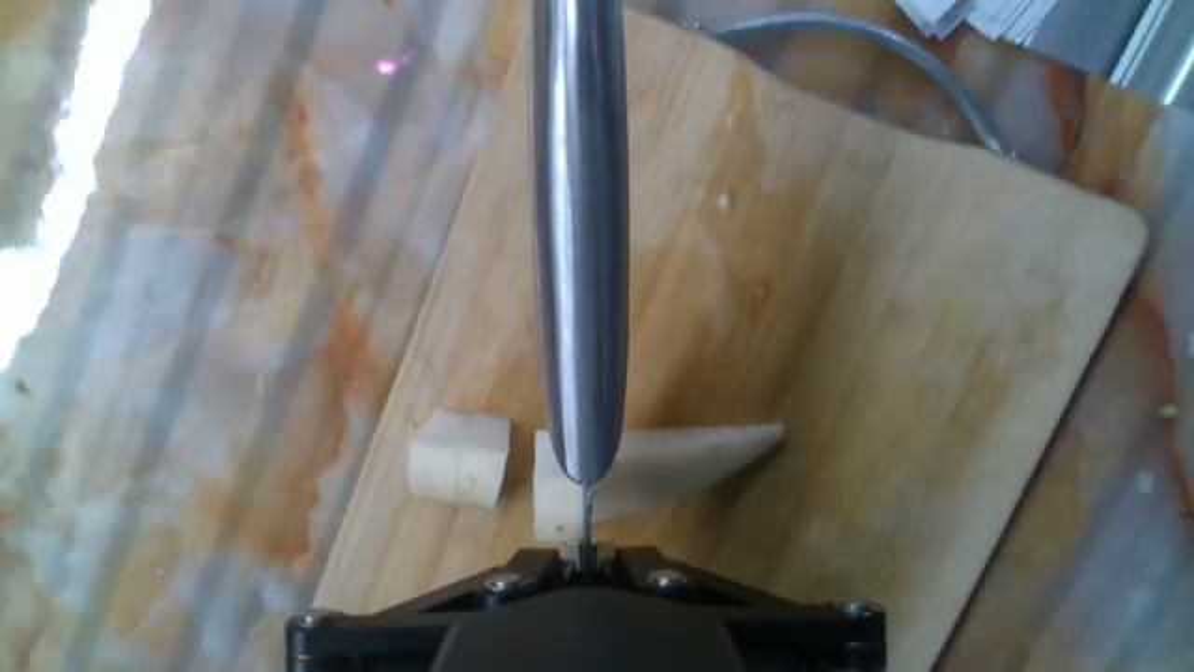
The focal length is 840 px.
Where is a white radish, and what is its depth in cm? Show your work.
Position in the image: (458, 454)
Endpoints: (409, 452), (505, 463)
Size in the image = √((505 - 409)² + (463 - 452)²) = 97 px
True size ≈ 3.4 cm
Depth = focal length × true size / size in the image = 840 × 3.4 / 97 = 29.4 cm
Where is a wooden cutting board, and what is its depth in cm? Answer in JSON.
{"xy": [872, 308], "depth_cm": 31.2}
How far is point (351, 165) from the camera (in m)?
0.320
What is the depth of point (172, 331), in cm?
33.3
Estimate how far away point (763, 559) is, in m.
0.329
